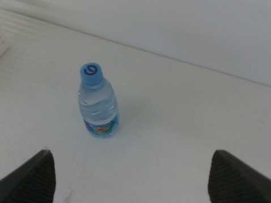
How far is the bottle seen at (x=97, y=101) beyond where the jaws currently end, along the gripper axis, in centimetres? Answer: 26.9 centimetres
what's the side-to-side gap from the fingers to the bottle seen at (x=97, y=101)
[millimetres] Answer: left by 38 millimetres
